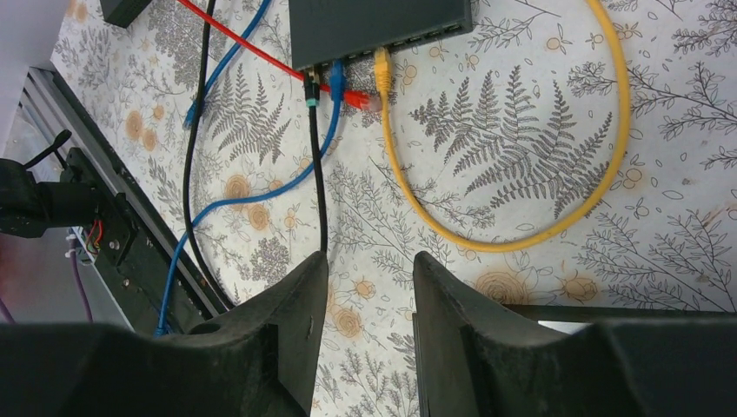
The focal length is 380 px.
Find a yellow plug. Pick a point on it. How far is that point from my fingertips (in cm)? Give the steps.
Where the fingertips would meet: pixel (370, 259), depth ≈ 14.9 cm
Yellow plug: pixel (382, 61), depth ≈ 30.9 cm
Ahead = object depth − fingertip depth = 30.9 − 14.9 = 16.0 cm
Right of the fingertips ≈ 1.0 cm
Down from the fingertips ≈ -14.3 cm
Distance = √(ahead² + right² + down²) = √(16.0² + 1.0² + (-14.3)²) = 21.5 cm
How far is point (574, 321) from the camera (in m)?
0.23
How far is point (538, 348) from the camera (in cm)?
4.2
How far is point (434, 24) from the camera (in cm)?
27.9
